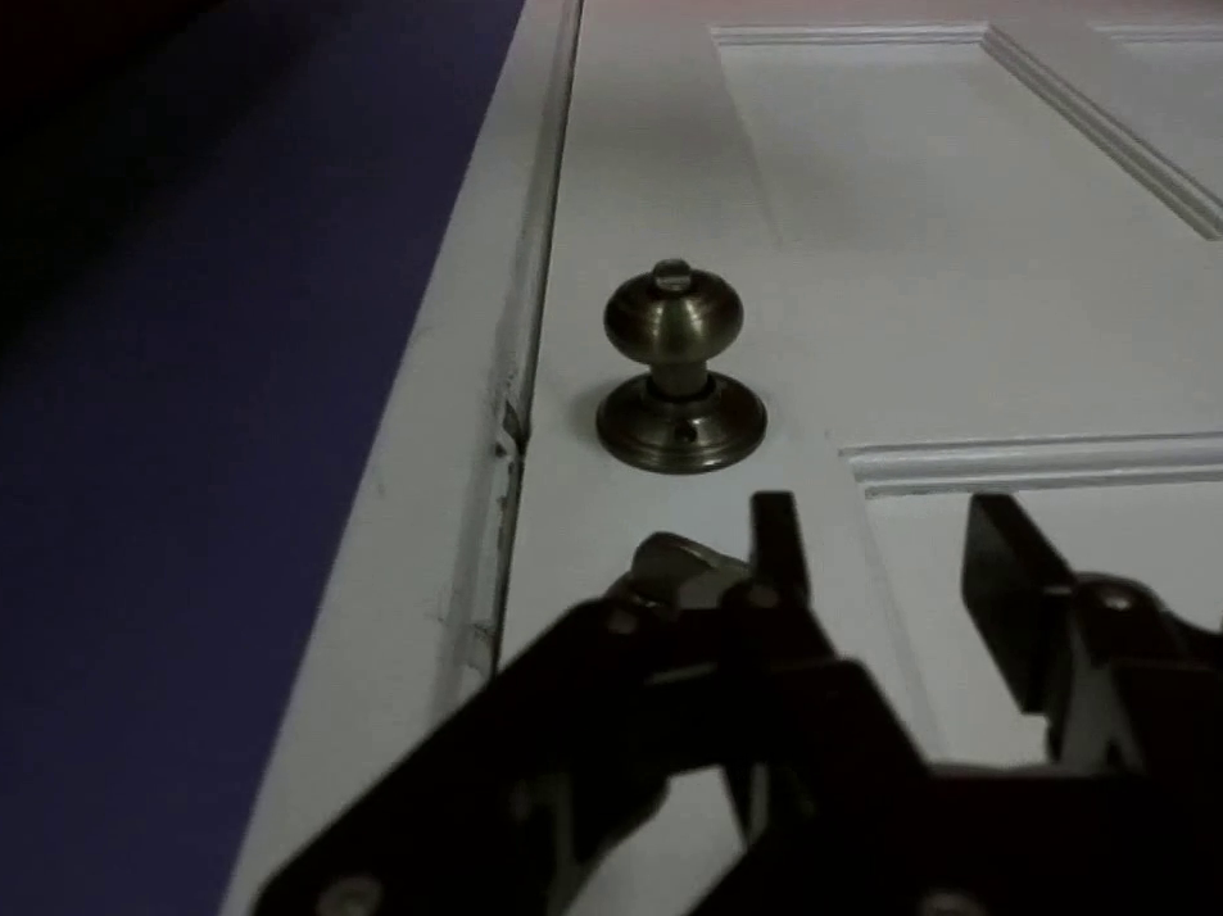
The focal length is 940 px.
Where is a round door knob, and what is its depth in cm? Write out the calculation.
Pixel: (680, 417)
Opposite edges: (649, 271), (692, 472)
Span in the image = √((692 - 649)² + (472 - 271)²) = 206 px
True span ≈ 7.6 cm
Distance from the camera = focal length × true span / span in the image = 940 × 7.6 / 206 = 34.7 cm
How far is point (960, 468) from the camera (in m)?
0.38
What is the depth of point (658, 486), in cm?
35.2
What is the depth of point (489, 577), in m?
0.31
